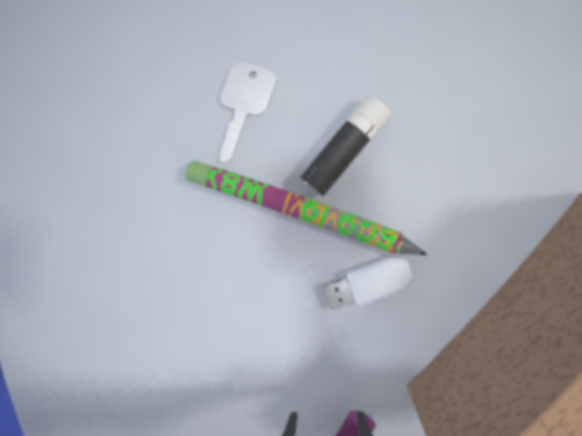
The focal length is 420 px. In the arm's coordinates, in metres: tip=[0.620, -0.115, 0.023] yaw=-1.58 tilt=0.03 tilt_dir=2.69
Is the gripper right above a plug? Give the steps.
Plug: at (370, 282)
Where the gripper would land: (328, 373)
Gap right in the picture ≈ 0.021 m
Gap up in the picture ≈ 0.049 m
Picture right, in the arm's axes = (cos(yaw), sin(yaw)) = (cos(-1.58), sin(-1.58)) = (-0.009, -1.000)
Picture up, in the arm's axes = (-sin(yaw), cos(yaw)) = (1.000, -0.009)
Move = gap right * picture right + gap up * picture up = 0.021 * (-0.009, -1.000) + 0.049 * (1.000, -0.009) = (0.049, -0.021) m
Goal = tip + move = (0.620, -0.115) + (0.049, -0.021) = (0.669, -0.136) m
Distance to move = sqrt(0.049^2 + (-0.021)^2) = 0.053 m
Lined up (within 0.02 m)? 0.053 >= 0.02, so no
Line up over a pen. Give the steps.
Pen: at (300, 209)
Where the gripper would land: (328, 373)
Gap right in the picture ≈ -0.011 m
Gap up in the picture ≈ 0.084 m
Picture right, in the arm's axes = (cos(yaw), sin(yaw)) = (cos(-1.58), sin(-1.58)) = (-0.009, -1.000)
Picture up, in the arm's axes = (-sin(yaw), cos(yaw)) = (1.000, -0.009)
Move = gap right * picture right + gap up * picture up = -0.011 * (-0.009, -1.000) + 0.084 * (1.000, -0.009) = (0.084, 0.010) m
Goal = tip + move = (0.620, -0.115) + (0.084, 0.010) = (0.704, -0.105) m
Distance to move = sqrt(0.084^2 + 0.010^2) = 0.085 m
Lined up before the move (within 0.02 m)? 0.085 >= 0.02, so no
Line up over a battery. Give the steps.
Battery: at (346, 144)
Where the gripper would land: (328, 373)
Gap right in the picture ≈ 0.010 m
Gap up in the picture ≈ 0.112 m
Picture right, in the arm's axes = (cos(yaw), sin(yaw)) = (cos(-1.58), sin(-1.58)) = (-0.009, -1.000)
Picture up, in the arm's axes = (-sin(yaw), cos(yaw)) = (1.000, -0.009)
Move = gap right * picture right + gap up * picture up = 0.010 * (-0.009, -1.000) + 0.112 * (1.000, -0.009) = (0.112, -0.011) m
Goal = tip + move = (0.620, -0.115) + (0.112, -0.011) = (0.732, -0.126) m
Distance to move = sqrt(0.112^2 + (-0.011)^2) = 0.113 m
Lined up before the move (within 0.02 m)? 0.113 >= 0.02, so no
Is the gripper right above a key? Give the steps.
Key: at (244, 100)
Where the gripper would land: (328, 373)
Gap right in the picture ≈ -0.037 m
Gap up in the picture ≈ 0.137 m
Picture right, in the arm's axes = (cos(yaw), sin(yaw)) = (cos(-1.58), sin(-1.58)) = (-0.009, -1.000)
Picture up, in the arm's axes = (-sin(yaw), cos(yaw)) = (1.000, -0.009)
Move = gap right * picture right + gap up * picture up = -0.037 * (-0.009, -1.000) + 0.137 * (1.000, -0.009) = (0.137, 0.036) m
Goal = tip + move = (0.620, -0.115) + (0.137, 0.036) = (0.757, -0.079) m
Distance to move = sqrt(0.137^2 + 0.036^2) = 0.142 m
Lined up (within 0.02 m)? 0.142 >= 0.02, so no
